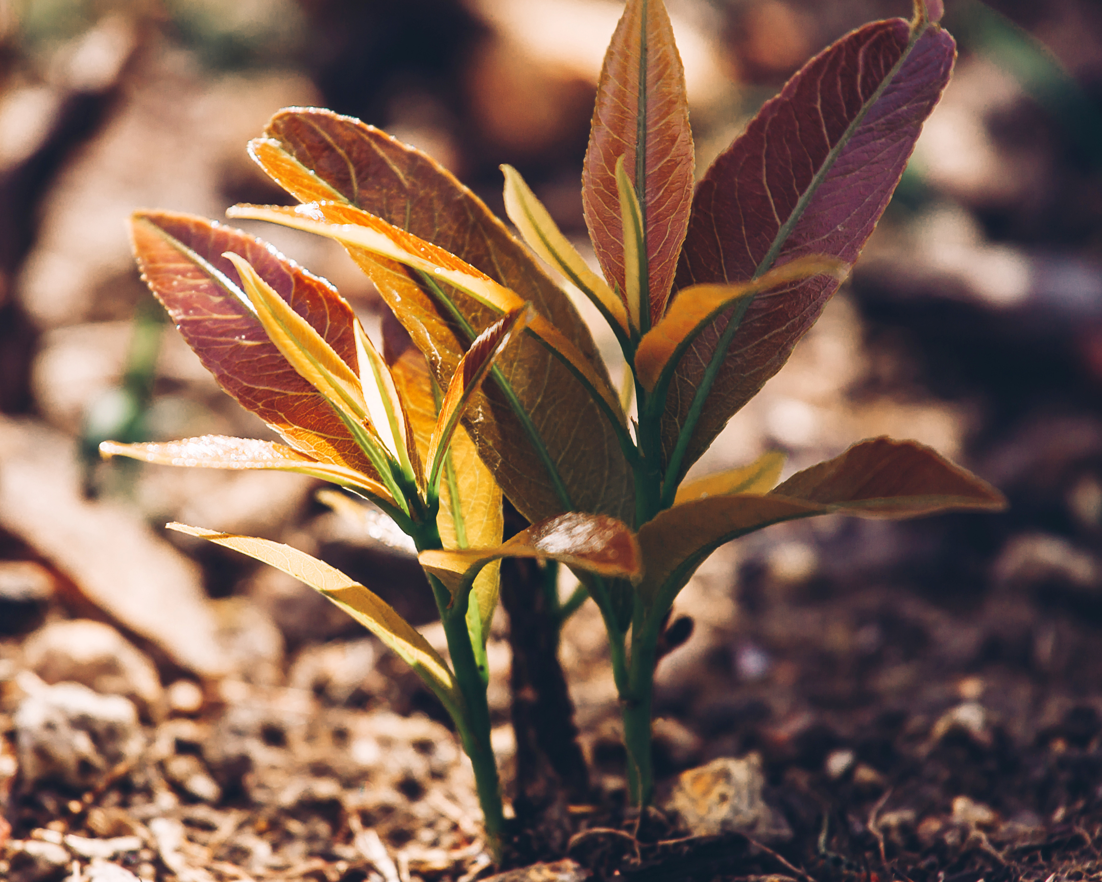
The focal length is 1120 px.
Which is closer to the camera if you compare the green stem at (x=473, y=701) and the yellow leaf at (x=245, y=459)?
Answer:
the yellow leaf
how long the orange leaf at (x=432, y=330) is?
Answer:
about 6.4 cm
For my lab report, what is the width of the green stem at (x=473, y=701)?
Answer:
about 0.4 cm
